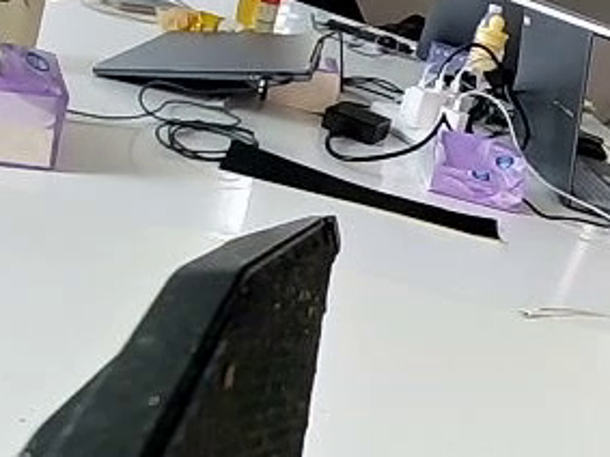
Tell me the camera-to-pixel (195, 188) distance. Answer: I'd say 0.587 meters.
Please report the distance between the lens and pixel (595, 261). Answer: About 0.662 meters from the camera.
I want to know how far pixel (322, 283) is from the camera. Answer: It's about 0.099 meters away.
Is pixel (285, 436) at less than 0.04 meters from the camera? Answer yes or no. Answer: no
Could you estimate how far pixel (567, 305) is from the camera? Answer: 0.547 meters.
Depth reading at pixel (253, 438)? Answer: It's 0.074 meters away.
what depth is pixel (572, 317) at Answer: The camera is 0.527 meters from pixel (572, 317).
